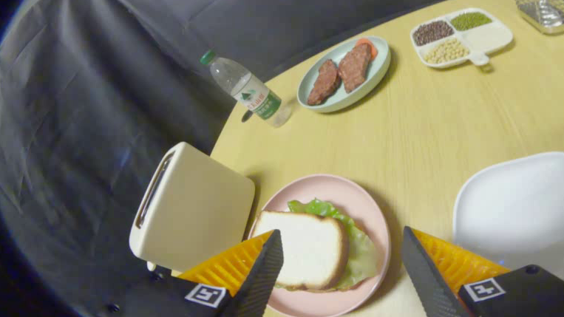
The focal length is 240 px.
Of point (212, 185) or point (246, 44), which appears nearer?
point (212, 185)

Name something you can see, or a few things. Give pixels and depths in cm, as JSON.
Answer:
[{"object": "top bread slice", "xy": [306, 248], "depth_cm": 23.9}, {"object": "lettuce", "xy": [354, 236], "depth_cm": 22.6}]

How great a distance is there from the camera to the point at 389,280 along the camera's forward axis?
0.631 feet

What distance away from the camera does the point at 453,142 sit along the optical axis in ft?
0.719

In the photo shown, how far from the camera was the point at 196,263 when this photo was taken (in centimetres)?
31.4

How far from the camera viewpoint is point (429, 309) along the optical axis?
0.236 feet

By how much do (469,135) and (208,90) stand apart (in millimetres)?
900

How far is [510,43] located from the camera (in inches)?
7.50

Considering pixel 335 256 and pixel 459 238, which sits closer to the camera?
pixel 459 238

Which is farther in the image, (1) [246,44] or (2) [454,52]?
(1) [246,44]

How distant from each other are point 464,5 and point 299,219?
1.866 ft

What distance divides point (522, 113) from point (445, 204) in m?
0.148

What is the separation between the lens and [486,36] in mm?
216

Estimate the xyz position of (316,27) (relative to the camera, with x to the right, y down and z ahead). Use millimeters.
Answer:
(80, -450, 629)

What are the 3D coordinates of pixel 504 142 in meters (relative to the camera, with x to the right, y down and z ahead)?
(0.220, -0.013, 0.168)

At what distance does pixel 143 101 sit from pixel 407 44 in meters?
0.846

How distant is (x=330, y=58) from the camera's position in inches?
19.71

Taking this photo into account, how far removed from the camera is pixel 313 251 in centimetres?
23.1
